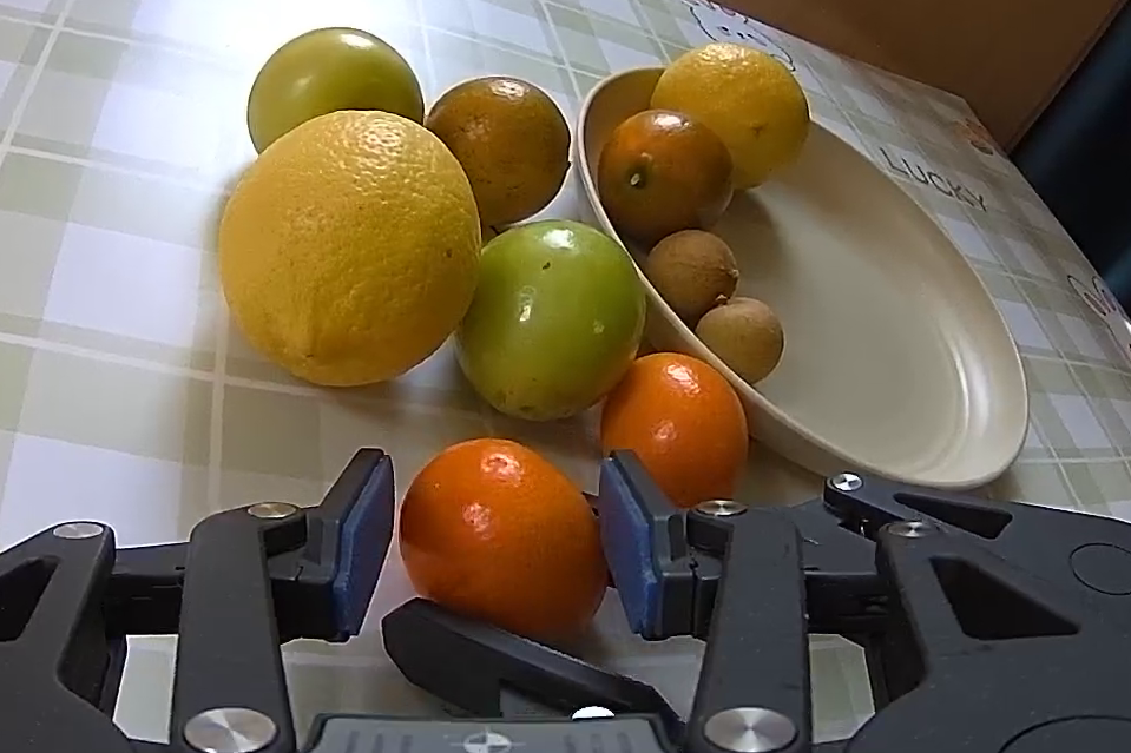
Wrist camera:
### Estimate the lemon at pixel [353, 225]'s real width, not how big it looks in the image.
0.053 m

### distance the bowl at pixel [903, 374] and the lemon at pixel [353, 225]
0.223 m

